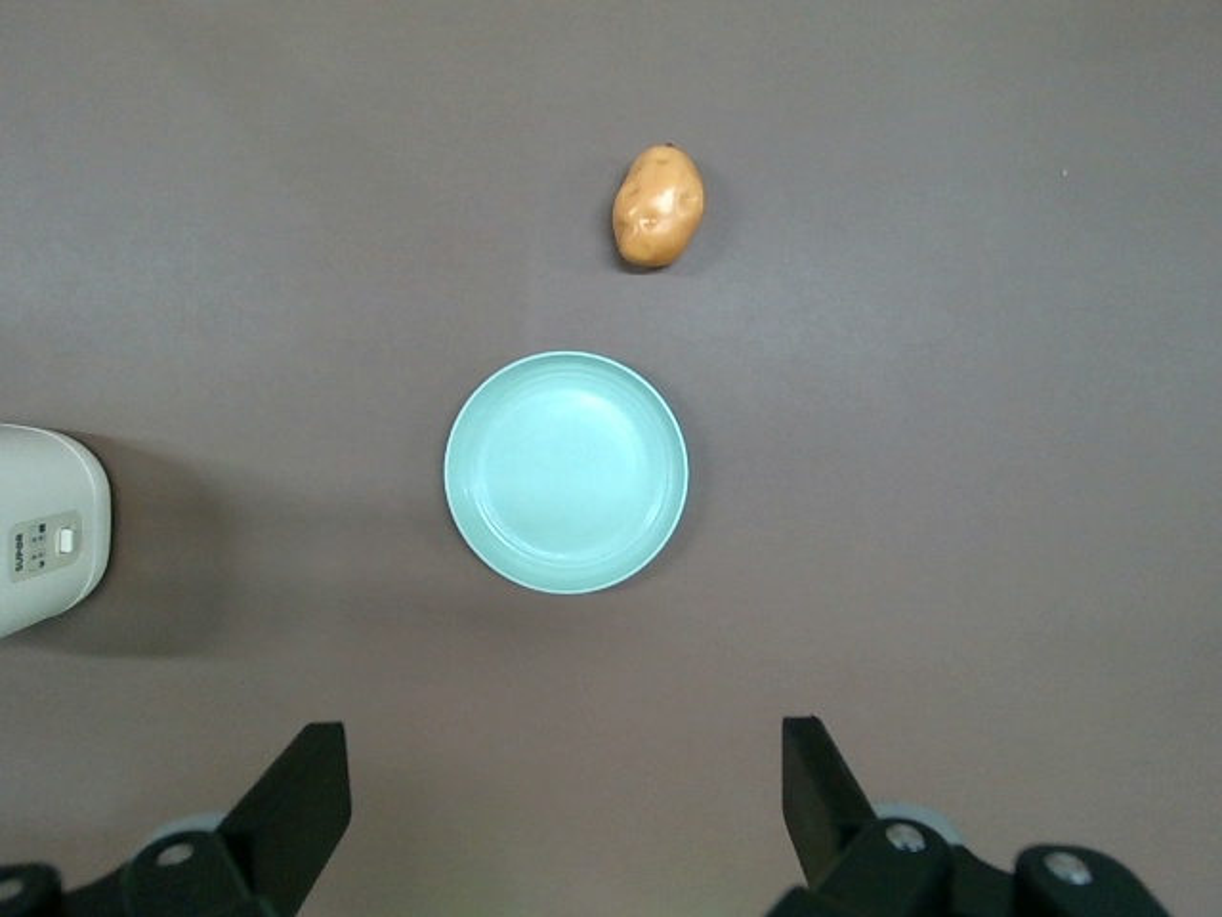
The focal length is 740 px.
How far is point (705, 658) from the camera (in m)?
0.635
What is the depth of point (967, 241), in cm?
60.4
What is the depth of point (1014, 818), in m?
0.645
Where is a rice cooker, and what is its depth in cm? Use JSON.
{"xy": [48, 554], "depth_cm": 54.3}
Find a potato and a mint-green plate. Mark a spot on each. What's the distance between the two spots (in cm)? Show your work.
Potato: at (659, 207), depth: about 55.3 cm
Mint-green plate: at (566, 474), depth: about 61.3 cm
Gap in the image plane: about 21.6 cm
Depth gap = 61.3 - 55.3 = 6.0 cm
Straight-line distance = sqrt(gap in the image plane^2 + depth gap^2) = sqrt(21.6^2 + 6.0^2) = 22.4 cm
